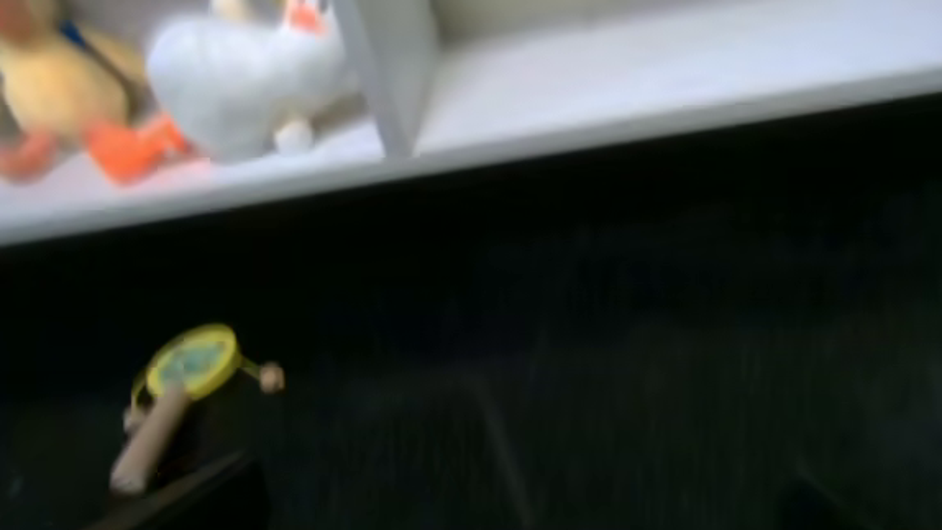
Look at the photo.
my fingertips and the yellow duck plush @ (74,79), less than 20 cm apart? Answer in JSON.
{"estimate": false}
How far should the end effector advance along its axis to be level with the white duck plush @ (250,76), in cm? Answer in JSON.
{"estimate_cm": 22.4}
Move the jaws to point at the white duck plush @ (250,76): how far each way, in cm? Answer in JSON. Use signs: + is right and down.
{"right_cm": -14.6, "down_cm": -4.5}
